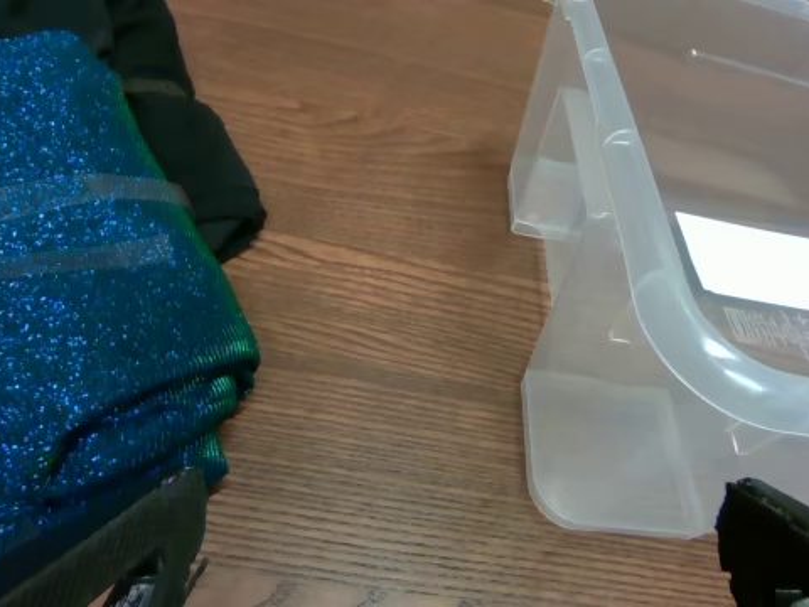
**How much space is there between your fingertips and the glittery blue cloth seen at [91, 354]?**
About 136 mm.

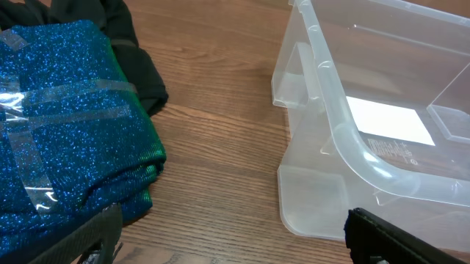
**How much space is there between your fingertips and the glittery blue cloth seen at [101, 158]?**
About 127 mm.

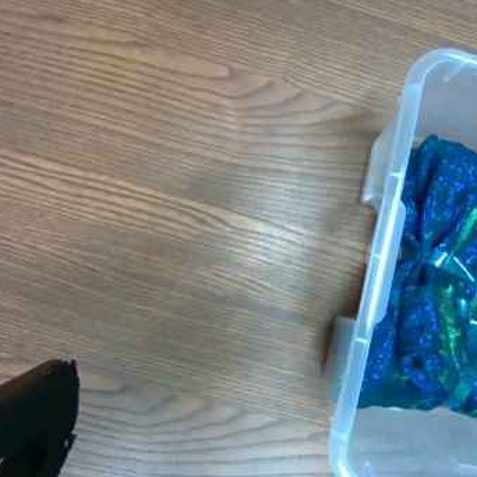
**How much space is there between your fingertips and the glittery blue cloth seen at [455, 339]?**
About 263 mm.

